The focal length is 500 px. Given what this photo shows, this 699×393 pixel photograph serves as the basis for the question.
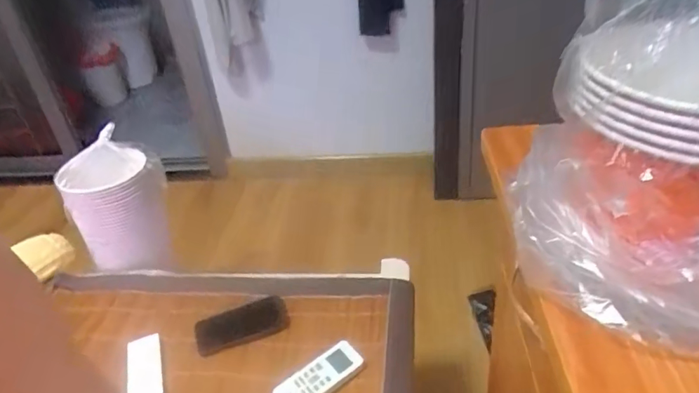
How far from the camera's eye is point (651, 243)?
0.317 metres

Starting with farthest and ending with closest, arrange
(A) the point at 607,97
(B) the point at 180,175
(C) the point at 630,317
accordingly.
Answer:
(B) the point at 180,175 → (C) the point at 630,317 → (A) the point at 607,97

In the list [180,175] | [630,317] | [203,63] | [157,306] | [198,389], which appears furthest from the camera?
[180,175]

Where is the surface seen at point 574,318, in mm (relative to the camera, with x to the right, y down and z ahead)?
(156, 85, 347)

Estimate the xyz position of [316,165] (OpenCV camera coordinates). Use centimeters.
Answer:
(-11.8, -11.1, 181.2)

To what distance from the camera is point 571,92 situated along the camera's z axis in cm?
33.8

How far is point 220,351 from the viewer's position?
31.71 inches

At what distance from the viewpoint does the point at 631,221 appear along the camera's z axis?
32.6cm

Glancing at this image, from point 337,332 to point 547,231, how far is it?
20.18 inches

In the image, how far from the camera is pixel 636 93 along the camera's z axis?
0.275 meters

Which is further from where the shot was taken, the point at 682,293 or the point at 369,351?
the point at 369,351

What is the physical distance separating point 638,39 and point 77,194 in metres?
0.955

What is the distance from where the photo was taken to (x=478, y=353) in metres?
1.241

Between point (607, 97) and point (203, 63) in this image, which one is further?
point (203, 63)

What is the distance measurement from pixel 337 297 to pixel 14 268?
0.615 meters

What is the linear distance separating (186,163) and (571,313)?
2182 millimetres

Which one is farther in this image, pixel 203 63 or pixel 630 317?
pixel 203 63

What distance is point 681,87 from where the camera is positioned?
262 mm

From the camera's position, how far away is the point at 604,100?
0.951ft

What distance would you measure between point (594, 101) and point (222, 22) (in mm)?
1807

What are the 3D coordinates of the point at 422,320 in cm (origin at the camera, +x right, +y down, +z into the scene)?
(19.5, 32.9, 133.0)

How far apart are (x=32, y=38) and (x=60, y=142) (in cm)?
41.7

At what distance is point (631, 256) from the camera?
0.320 m
